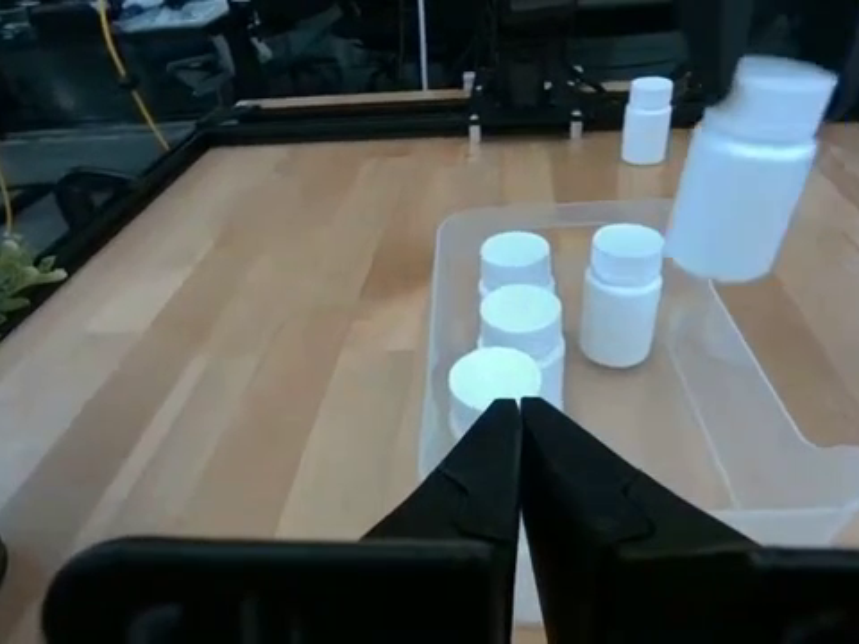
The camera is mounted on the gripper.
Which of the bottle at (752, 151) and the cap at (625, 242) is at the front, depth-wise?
bottle
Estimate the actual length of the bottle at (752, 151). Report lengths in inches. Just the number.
2.9
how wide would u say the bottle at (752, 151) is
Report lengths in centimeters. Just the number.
3.9
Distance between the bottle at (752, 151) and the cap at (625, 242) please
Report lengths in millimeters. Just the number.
115
